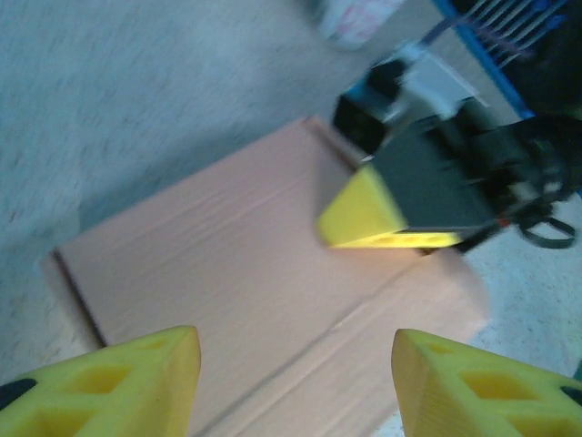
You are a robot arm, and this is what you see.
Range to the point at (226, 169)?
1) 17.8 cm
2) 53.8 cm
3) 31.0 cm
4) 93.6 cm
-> 1
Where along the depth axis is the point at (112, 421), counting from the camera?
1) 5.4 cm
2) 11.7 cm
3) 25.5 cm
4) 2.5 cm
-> 1
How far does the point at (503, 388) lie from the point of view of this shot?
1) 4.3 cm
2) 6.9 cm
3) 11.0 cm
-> 2
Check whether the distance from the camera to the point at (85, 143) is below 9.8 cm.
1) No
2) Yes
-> 1
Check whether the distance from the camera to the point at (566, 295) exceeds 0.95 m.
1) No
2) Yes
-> 1
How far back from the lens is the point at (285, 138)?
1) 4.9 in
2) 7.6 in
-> 2
